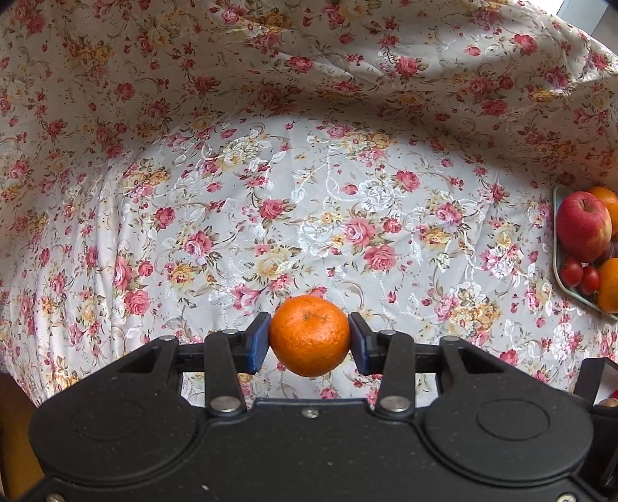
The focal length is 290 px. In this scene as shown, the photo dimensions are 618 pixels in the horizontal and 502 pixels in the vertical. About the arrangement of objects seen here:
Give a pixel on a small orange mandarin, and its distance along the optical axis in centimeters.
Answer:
[309, 334], 12.2 centimeters

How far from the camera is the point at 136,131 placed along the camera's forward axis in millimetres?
317

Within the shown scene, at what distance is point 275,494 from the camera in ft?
0.117

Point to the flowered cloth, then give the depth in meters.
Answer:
(270, 96), 0.314 meters

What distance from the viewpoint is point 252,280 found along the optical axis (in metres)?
0.249

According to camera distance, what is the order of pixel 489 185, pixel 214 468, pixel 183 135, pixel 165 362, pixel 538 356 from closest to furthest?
pixel 214 468 → pixel 165 362 → pixel 538 356 → pixel 489 185 → pixel 183 135

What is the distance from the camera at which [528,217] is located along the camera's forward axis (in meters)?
0.269

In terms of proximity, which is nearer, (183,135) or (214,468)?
(214,468)

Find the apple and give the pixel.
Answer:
(583, 224)

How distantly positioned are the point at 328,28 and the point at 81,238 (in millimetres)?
363

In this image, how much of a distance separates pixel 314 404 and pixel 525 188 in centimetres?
36.5

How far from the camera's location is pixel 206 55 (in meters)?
0.260

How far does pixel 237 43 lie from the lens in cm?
23.4

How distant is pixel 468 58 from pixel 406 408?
0.295 meters

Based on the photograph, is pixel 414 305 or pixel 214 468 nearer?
pixel 214 468

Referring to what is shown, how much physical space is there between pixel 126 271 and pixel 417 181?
306 mm

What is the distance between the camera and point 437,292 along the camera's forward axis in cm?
24.4

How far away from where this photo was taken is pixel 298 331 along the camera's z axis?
12.3 cm

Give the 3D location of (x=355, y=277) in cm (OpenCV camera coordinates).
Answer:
(3.8, 2.3, 25.0)

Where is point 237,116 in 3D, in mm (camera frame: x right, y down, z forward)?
(-90, -164, 314)
